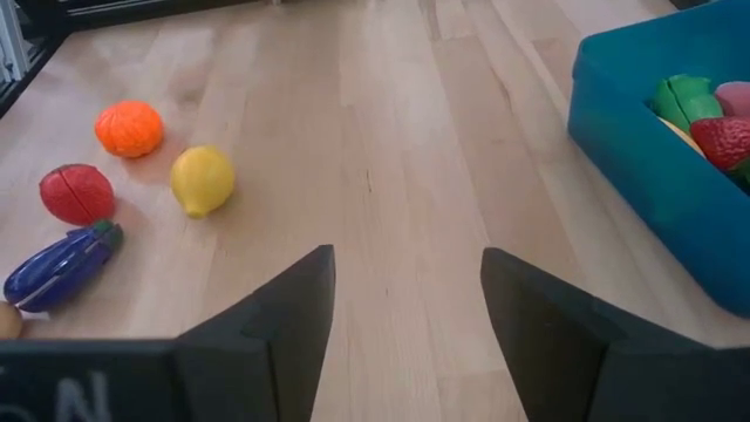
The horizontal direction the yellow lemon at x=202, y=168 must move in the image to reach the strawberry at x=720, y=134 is right.
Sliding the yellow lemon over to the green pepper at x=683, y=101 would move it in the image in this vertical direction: up.
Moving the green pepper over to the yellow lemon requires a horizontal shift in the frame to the left.
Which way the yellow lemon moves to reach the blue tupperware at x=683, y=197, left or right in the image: right.
